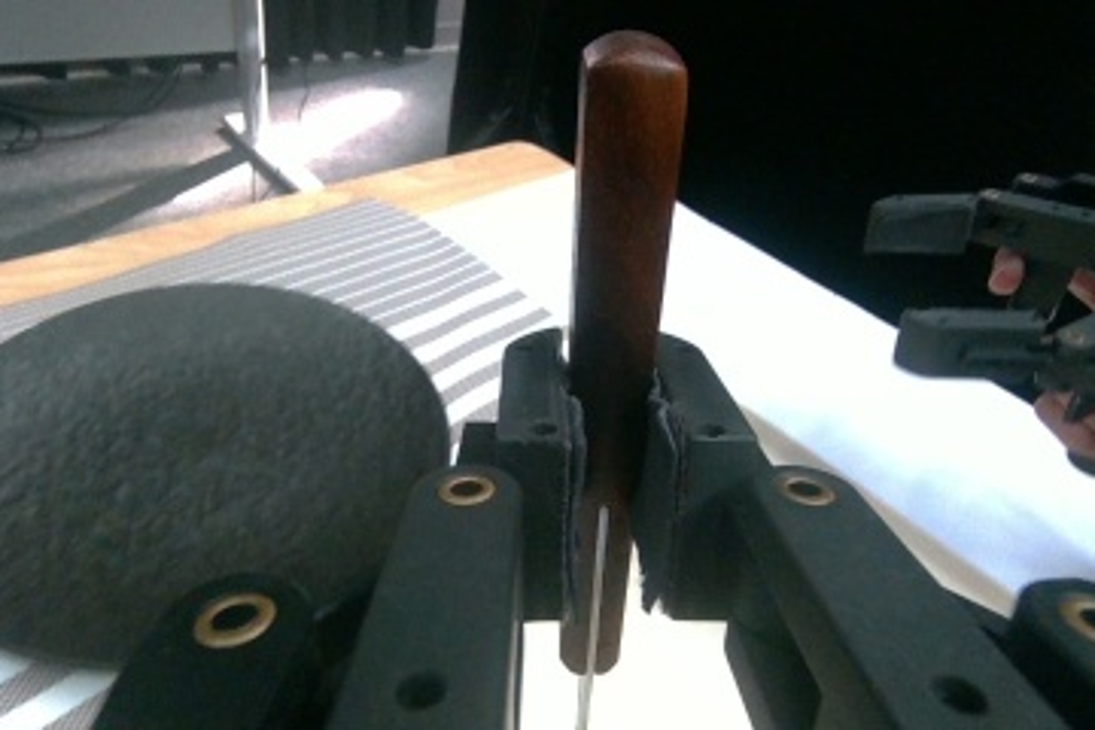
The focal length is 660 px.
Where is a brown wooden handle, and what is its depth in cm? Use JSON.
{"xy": [631, 71], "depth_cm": 7.3}
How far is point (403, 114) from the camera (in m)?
2.170
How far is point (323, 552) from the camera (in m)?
0.264
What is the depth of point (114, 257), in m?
0.421
